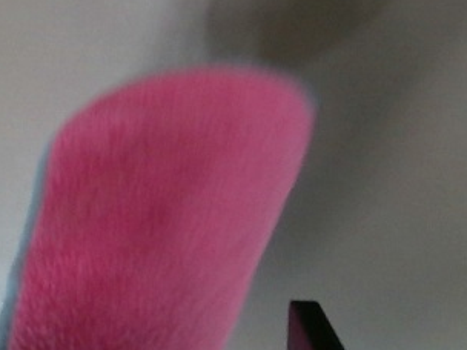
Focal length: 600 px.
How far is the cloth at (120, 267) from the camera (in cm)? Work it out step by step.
Actual span ~ 7.5 cm
Edge pixels: (25, 236), (240, 307)
Span in pixels = sqrt((240 - 25)**2 + (307 - 236)**2) = 226 px
Depth = focal length * actual span / span in pixels = 600 * 7.5 / 226 = 19.9 cm
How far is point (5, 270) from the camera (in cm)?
57.1
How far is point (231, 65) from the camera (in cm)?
35.7
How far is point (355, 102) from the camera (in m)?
0.34
